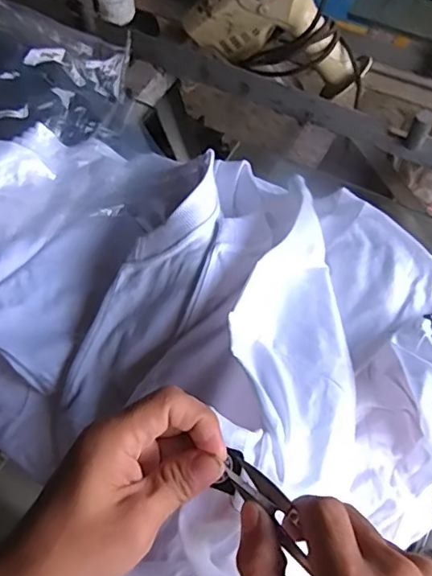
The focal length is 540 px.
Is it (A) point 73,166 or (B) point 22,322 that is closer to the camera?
(B) point 22,322

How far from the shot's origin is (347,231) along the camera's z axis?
1.853 feet

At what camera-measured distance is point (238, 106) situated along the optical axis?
2166 millimetres

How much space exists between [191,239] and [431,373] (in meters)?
0.24

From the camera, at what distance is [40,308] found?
1.794 ft

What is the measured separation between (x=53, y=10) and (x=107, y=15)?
0.15 meters

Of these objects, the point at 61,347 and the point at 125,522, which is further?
the point at 61,347

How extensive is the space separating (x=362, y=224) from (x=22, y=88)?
1.387 ft

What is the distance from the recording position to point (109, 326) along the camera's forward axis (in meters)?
0.52

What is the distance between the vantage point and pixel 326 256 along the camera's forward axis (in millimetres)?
558

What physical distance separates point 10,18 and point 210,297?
1.653ft

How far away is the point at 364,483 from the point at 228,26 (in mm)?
683

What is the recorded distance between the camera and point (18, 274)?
56.1cm

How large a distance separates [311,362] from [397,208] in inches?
14.46

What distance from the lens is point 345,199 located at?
584 mm

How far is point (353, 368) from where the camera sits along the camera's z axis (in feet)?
1.56

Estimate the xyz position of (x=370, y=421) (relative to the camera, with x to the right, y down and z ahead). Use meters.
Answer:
(0.139, 0.120, 0.482)

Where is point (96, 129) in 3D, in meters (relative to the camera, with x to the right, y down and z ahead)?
(-0.144, -0.189, 0.666)

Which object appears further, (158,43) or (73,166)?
(158,43)

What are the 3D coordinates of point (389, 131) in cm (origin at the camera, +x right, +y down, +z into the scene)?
(23.9, -21.4, 77.4)

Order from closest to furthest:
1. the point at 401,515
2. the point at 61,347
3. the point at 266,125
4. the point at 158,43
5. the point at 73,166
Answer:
1. the point at 401,515
2. the point at 61,347
3. the point at 73,166
4. the point at 158,43
5. the point at 266,125

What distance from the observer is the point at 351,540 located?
239 mm

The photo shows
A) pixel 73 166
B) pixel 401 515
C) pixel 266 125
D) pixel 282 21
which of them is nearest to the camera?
pixel 401 515
